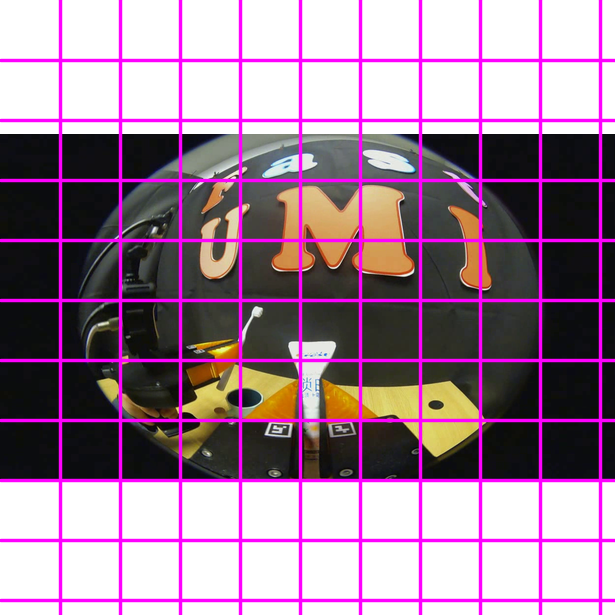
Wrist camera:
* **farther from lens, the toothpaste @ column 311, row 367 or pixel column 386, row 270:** Pixel column 386, row 270.
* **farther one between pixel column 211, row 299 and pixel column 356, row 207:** Pixel column 211, row 299.
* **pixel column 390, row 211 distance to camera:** 27.8 cm.
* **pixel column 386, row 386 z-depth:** 36.9 cm.
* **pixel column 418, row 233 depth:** 26.6 cm.
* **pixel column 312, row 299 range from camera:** 39.0 cm.
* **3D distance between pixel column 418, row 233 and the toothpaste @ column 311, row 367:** 39.4 cm.
